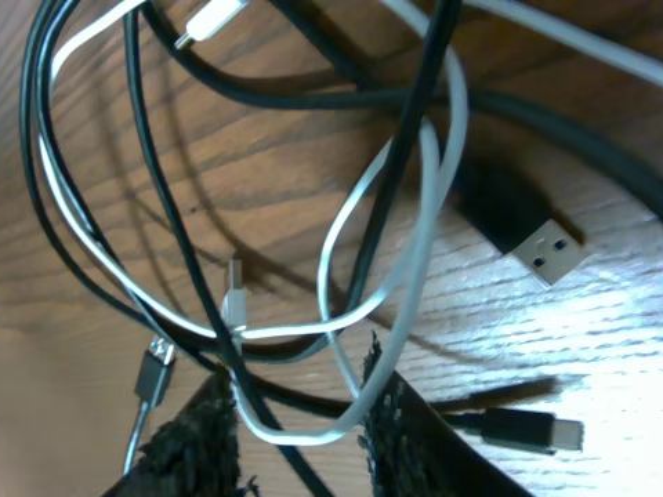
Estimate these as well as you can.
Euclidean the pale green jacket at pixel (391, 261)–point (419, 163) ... pale green jacket not found
the silver-tipped USB plug at pixel (539, 251) camera depth ... 4.5 inches
